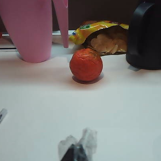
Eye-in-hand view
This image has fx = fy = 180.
Tell me the sideways distance I'd have to cover to line up with the black jug at pixel 155,28.
A. left 14 cm
B. right 14 cm
B
if the hand moves 50 cm straight ahead, does it still fall short of the black jug at pixel 155,28
A. No
B. Yes
A
